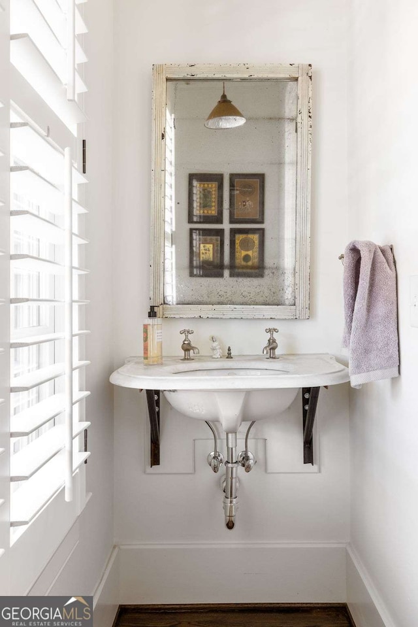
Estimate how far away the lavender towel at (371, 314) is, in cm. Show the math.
Edges: (368, 241), (372, 382)
True size ≈ 36.0 cm
Size in pixels = √((372 − 368)² + (382 − 241)²) = 141 px
Focal length ≈ 450 px
Depth = focal length × true size ÷ size in pixels = 450 × 36.0 ÷ 141 = 114.9 cm
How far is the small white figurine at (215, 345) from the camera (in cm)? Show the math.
Edges: (213, 335), (218, 358)
True size ≈ 8.0 cm
Size in pixels = √((218 − 213)² + (358 − 335)²) = 24 px
Depth = focal length × true size ÷ size in pixels = 450 × 8.0 ÷ 24 = 150.0 cm
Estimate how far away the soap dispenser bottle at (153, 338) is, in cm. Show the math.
Edges: (152, 305), (152, 364)
True size ≈ 18.8 cm
Size in pixels = 364 − 305 = 59 px
Depth = focal length × true size ÷ size in pixels = 450 × 18.8 ÷ 59 = 143.4 cm
